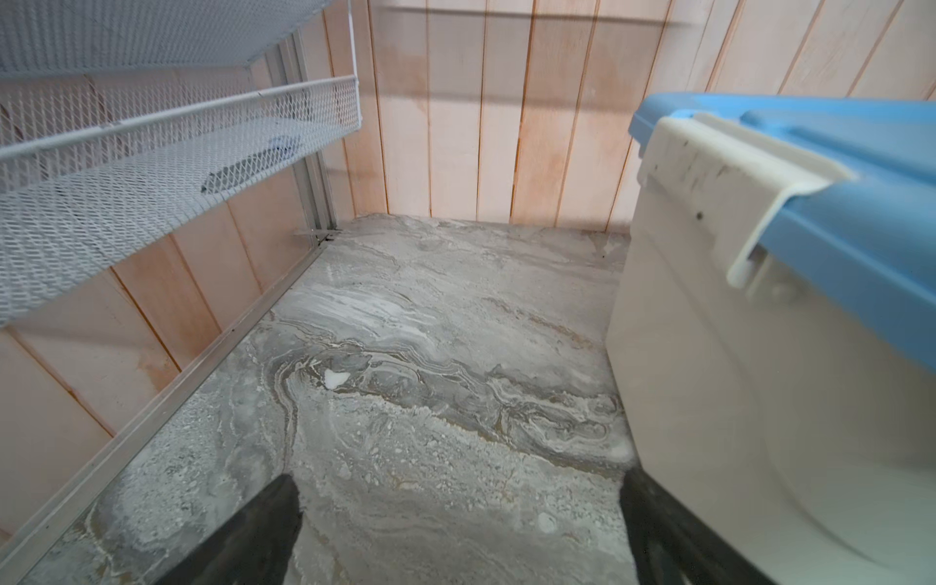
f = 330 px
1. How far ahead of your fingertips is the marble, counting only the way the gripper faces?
0.146 metres.
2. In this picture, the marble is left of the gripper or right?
Left.
